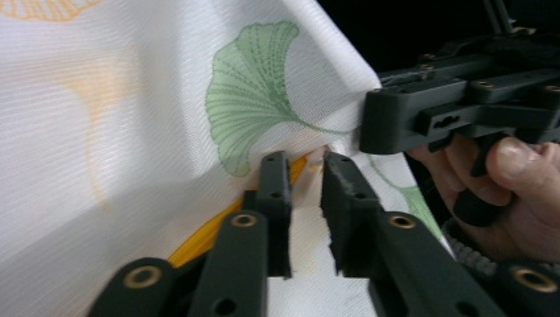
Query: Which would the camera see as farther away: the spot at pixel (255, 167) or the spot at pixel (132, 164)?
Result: The spot at pixel (255, 167).
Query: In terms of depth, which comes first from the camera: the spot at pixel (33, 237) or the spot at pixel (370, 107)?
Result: The spot at pixel (33, 237).
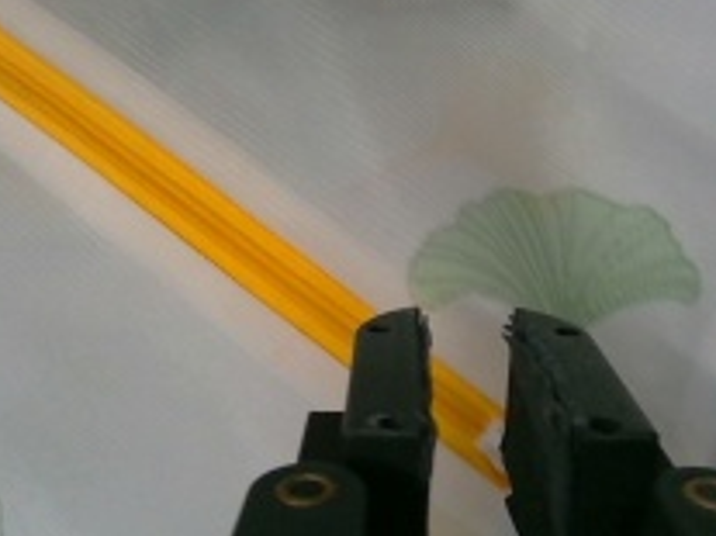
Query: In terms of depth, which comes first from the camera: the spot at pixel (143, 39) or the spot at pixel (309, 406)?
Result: The spot at pixel (309, 406).
